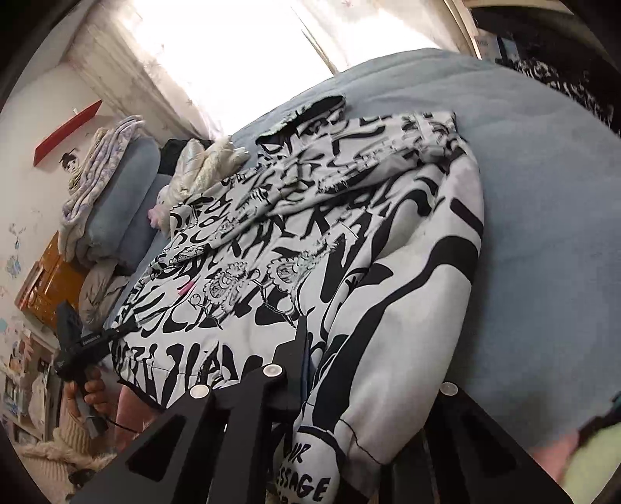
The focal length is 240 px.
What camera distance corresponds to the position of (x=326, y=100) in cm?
66.3

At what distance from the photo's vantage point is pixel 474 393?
15.0 cm

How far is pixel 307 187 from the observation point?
438 millimetres

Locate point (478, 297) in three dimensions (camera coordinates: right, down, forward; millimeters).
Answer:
(162, 35, 202)

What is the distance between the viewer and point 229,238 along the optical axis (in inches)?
18.31

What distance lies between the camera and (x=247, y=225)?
1.503ft

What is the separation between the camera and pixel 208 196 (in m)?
0.674

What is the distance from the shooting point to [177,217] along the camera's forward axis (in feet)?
2.264

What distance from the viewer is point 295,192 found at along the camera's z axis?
0.450m

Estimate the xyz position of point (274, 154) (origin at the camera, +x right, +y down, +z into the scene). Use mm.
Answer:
(-127, -316, 650)

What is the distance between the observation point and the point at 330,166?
447 millimetres

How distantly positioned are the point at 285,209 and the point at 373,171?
16.7 cm

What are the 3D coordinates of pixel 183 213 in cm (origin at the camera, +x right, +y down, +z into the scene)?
(-42.7, -15.7, 67.2)
